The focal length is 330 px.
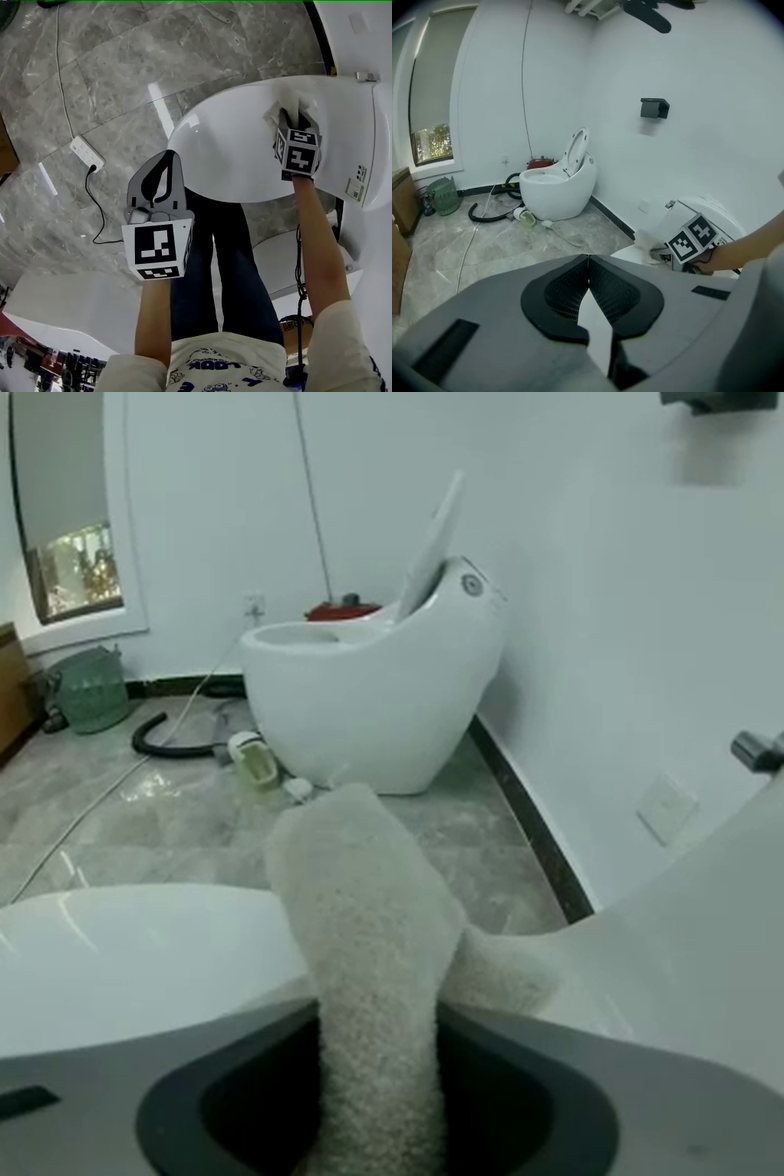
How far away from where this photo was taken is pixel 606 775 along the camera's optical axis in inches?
25.33

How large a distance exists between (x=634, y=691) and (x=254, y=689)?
2.885 ft

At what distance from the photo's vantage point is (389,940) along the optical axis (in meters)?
0.092

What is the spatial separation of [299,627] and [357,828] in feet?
3.461

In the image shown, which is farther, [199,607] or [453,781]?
[199,607]

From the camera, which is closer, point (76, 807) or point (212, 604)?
point (76, 807)

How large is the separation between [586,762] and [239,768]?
0.919m

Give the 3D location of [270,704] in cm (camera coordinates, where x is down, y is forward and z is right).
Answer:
(-21.3, 83.9, -31.5)

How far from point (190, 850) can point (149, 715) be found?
989 mm

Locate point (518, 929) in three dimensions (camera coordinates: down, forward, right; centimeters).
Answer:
(32.0, 67.5, 28.6)

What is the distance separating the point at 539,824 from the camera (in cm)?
86.2

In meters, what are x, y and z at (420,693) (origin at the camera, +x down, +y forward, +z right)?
(-0.209, 0.761, 0.066)

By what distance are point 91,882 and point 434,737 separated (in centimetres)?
94.9

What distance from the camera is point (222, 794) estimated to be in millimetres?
934

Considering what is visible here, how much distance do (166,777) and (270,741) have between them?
404 millimetres

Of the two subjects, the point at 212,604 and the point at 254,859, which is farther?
the point at 212,604

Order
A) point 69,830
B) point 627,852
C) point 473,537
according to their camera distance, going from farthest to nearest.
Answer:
point 473,537
point 69,830
point 627,852

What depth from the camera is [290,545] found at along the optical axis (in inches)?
49.15

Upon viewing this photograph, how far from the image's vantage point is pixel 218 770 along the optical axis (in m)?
1.033

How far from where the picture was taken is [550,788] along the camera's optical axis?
0.839 m

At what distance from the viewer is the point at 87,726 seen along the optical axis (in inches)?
46.07

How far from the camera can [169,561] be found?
3.894 feet

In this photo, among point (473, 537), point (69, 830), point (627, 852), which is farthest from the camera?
point (473, 537)
